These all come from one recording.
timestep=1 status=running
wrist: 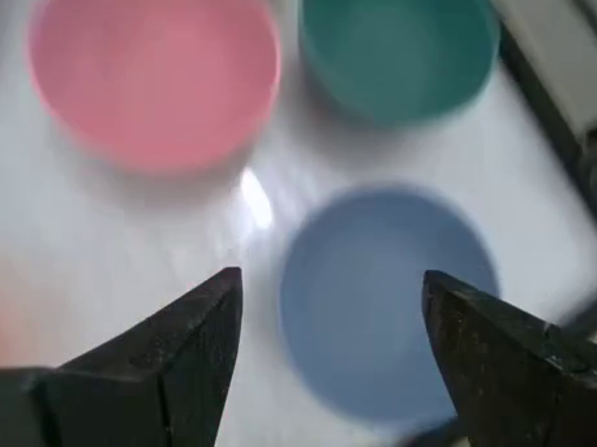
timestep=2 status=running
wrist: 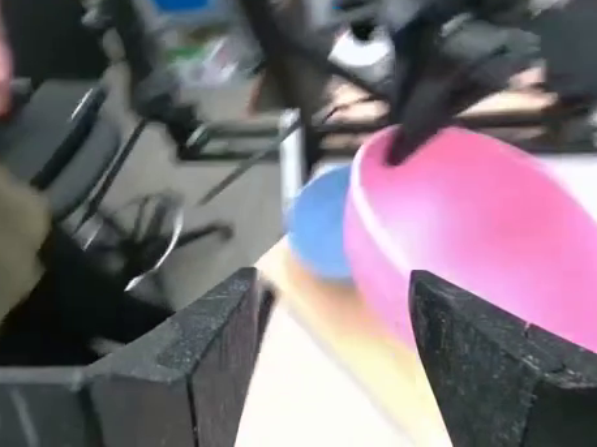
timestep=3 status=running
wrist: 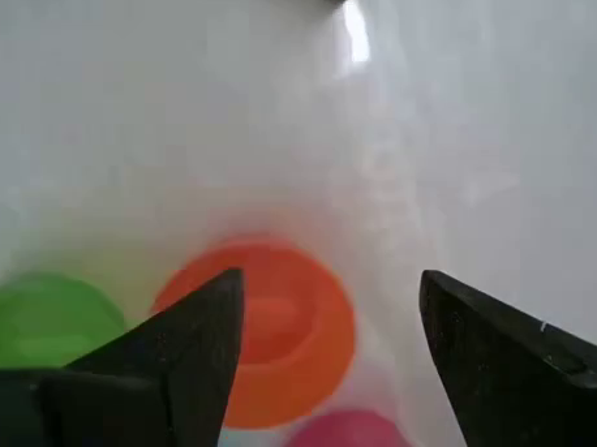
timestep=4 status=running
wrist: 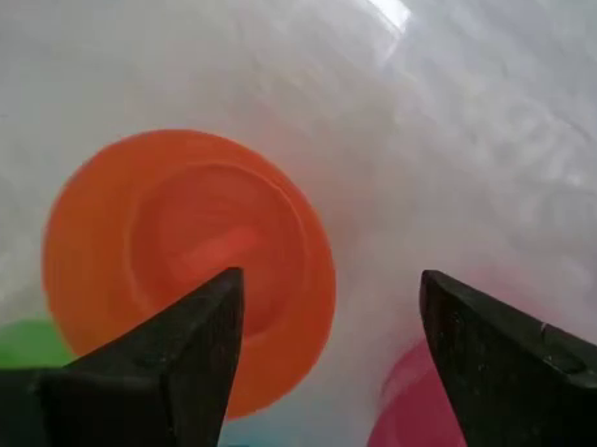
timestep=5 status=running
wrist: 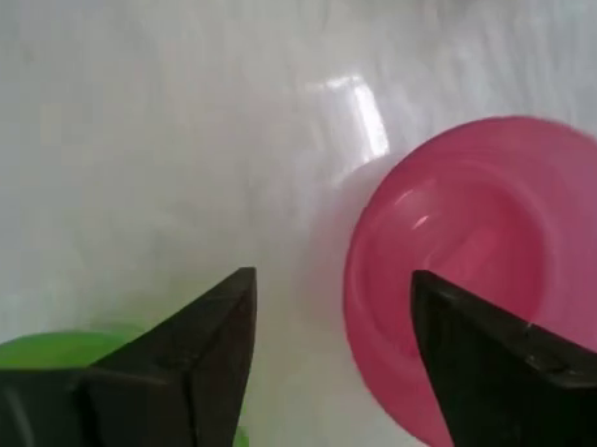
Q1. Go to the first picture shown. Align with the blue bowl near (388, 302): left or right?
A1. right

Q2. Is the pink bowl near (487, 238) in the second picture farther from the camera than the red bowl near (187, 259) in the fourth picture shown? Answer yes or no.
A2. yes

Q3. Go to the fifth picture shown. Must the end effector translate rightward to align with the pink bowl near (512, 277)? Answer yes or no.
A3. yes

